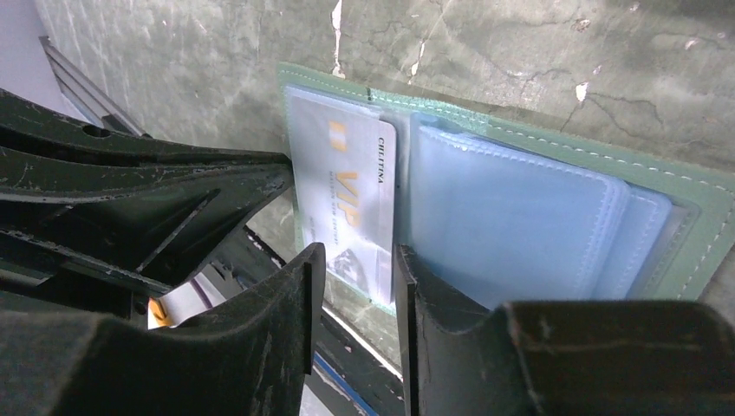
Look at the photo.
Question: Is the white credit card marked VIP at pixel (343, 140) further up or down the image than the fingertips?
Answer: up

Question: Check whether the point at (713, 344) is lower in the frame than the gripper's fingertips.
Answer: yes

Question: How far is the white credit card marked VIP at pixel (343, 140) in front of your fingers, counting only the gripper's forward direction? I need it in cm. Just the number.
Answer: 3.3

